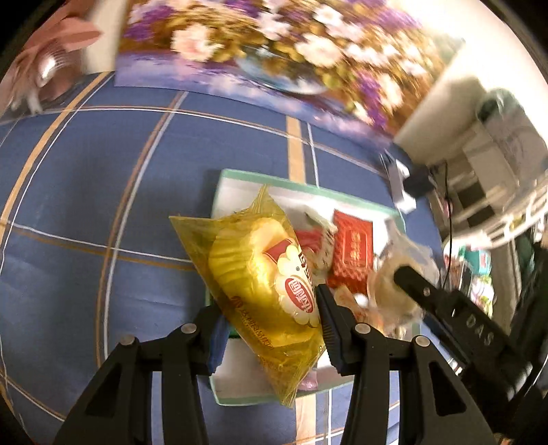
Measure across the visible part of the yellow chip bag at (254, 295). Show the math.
Physical size ≈ 4.6 cm
Edge pixels: (224, 314), (306, 265)
Size in the image = √((306 − 224)² + (314 − 265)²) = 96 px
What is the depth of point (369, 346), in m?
0.064
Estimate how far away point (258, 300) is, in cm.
8.6
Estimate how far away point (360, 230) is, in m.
0.266
